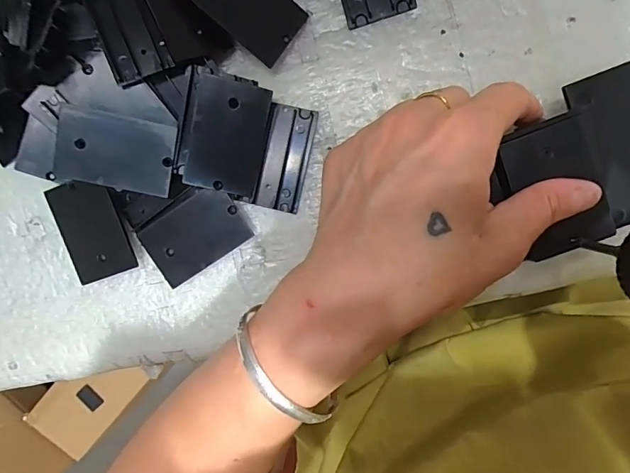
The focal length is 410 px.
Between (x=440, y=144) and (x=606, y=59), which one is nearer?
(x=440, y=144)

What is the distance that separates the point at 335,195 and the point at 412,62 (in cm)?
9.6

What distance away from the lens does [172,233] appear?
22.4 cm

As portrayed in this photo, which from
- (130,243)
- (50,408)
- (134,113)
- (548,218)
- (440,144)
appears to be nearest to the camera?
(440,144)

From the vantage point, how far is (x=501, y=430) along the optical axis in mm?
178

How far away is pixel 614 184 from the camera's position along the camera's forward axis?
0.193 m

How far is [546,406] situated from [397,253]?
105 millimetres

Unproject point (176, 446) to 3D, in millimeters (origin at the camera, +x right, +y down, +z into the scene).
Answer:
(-57, 87, 170)

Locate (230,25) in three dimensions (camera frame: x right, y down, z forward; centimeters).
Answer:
(-4.2, -10.4, 20.2)

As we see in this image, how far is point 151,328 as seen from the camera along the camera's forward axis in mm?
236

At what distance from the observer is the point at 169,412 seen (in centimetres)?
17.9

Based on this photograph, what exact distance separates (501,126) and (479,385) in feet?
0.548

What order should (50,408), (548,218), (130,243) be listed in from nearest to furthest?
1. (548,218)
2. (130,243)
3. (50,408)

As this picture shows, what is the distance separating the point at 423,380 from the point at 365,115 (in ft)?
0.546

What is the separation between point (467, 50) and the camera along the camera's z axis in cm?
21.0

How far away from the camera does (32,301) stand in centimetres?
24.1

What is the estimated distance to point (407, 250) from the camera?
0.469ft

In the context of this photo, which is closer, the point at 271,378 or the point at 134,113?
the point at 271,378

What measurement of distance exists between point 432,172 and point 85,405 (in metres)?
1.081

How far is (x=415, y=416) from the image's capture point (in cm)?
24.0

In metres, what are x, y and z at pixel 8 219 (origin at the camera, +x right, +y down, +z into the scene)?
(-0.178, -0.010, 0.239)

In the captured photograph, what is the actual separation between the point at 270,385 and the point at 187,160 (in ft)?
0.393

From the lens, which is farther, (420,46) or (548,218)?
(420,46)
